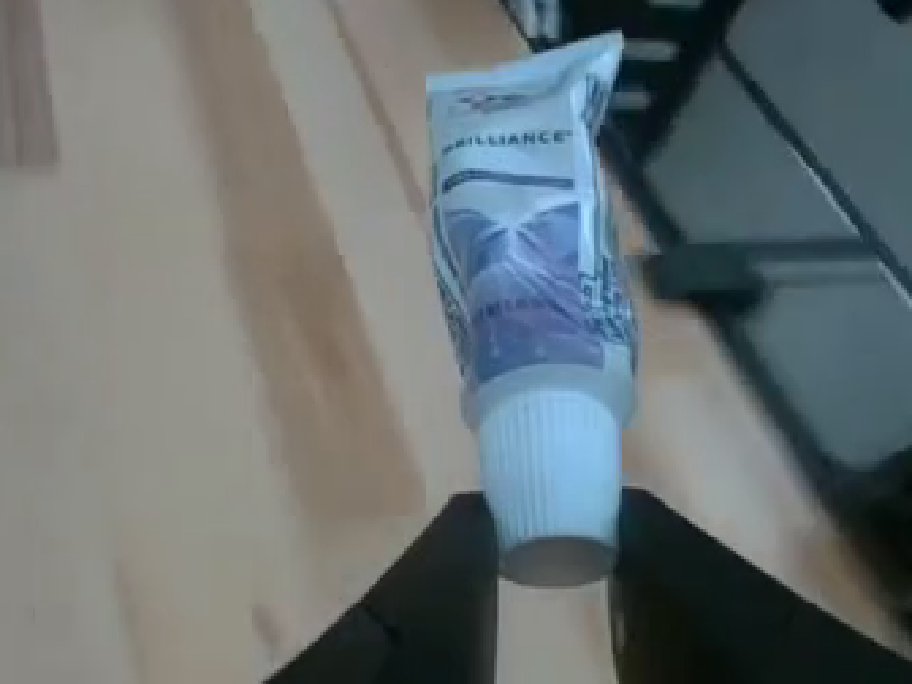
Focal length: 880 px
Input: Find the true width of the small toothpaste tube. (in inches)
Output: 0.9 in
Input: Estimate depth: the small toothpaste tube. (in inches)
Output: 4.3 in
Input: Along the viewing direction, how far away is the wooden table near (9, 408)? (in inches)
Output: 9.4 in
